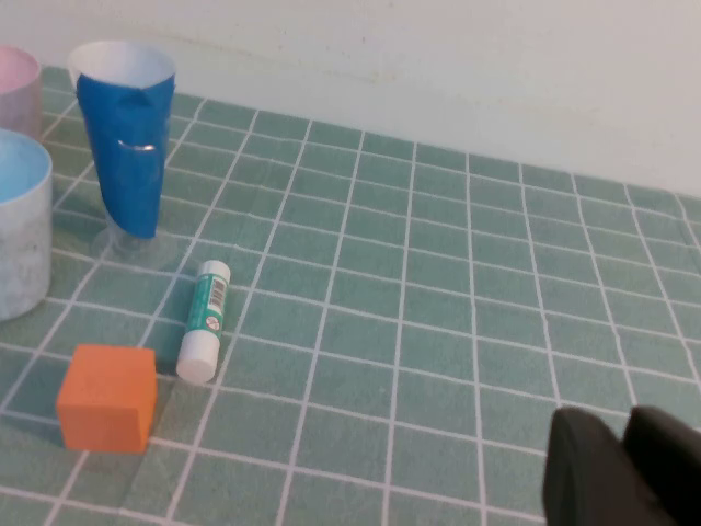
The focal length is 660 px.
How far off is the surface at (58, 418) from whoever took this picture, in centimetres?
28.3

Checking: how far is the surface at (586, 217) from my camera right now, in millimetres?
527

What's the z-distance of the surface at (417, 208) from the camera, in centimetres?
49.6

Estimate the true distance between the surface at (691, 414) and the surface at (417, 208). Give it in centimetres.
22.4

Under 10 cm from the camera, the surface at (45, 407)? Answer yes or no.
no

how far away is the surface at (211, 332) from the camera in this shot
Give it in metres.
0.343

